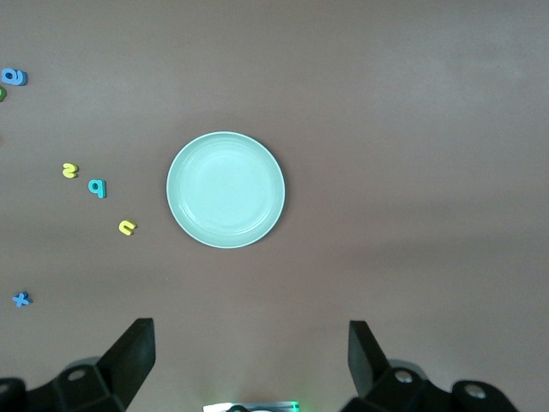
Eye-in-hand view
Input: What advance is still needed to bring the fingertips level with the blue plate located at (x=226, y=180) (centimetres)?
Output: about 41.9cm
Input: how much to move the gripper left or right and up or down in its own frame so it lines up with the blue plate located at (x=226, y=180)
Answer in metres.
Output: 0.073m to the left; 0.058m up
